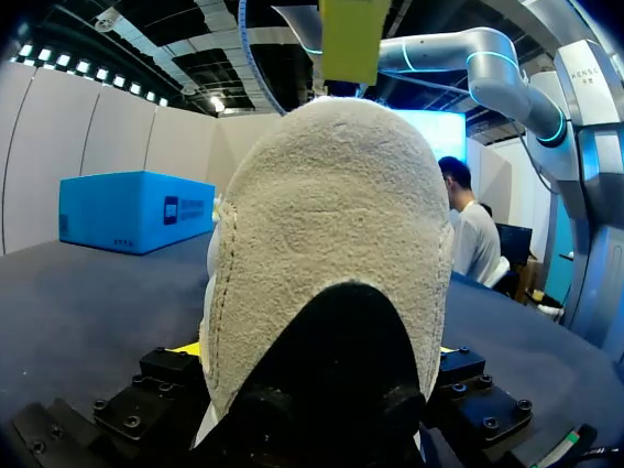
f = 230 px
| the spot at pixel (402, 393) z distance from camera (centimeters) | 4.5 |
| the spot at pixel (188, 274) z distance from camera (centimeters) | 26.9 |
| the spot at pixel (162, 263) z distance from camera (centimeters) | 29.5 |
